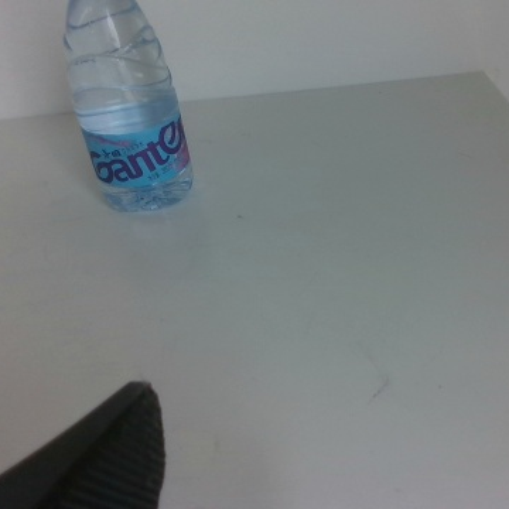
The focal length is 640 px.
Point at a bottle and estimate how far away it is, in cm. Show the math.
Position in the image: (119, 77)
Opposite edges: (75, 113), (174, 91)
Apparent span = sqrt((174 - 75)^2 + (113 - 91)^2) = 101 px
Physical span ≈ 6.6 cm
Depth = focal length * physical span / apparent span = 640 * 6.6 / 101 = 41.8 cm
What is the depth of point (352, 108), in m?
0.603
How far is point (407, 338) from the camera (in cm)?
33.4
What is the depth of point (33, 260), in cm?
42.0
